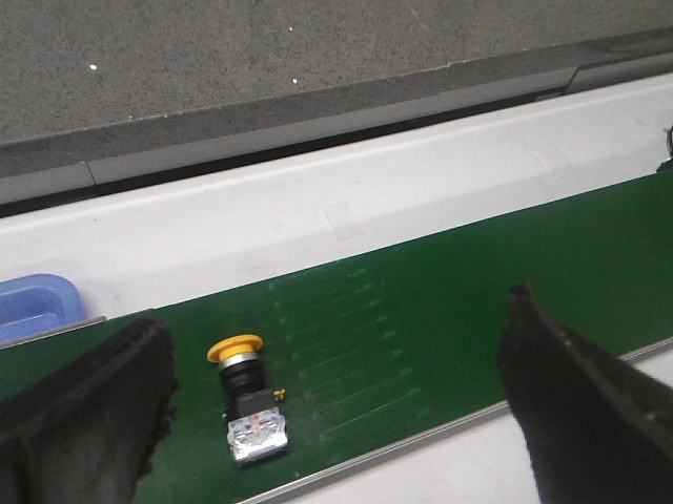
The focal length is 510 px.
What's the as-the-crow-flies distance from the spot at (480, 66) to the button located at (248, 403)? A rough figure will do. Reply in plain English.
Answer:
Going straight from the spot at (480, 66) to the button located at (248, 403) covers 17 inches.
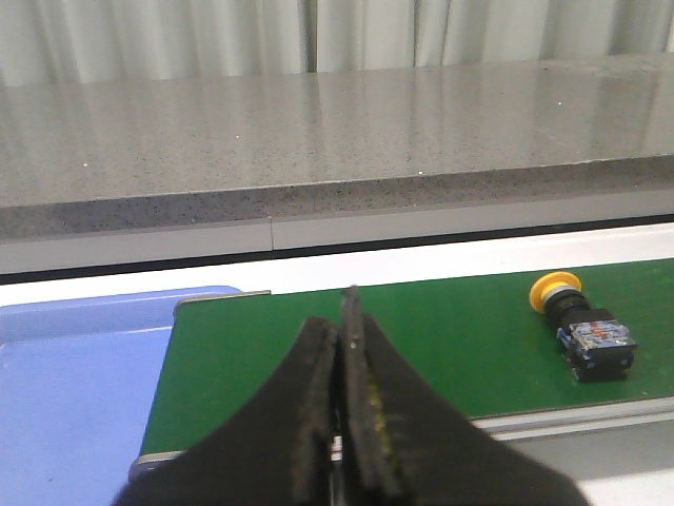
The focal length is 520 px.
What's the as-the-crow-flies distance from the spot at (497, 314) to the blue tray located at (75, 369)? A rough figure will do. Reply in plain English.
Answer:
Going straight from the spot at (497, 314) to the blue tray located at (75, 369) covers 14 inches.
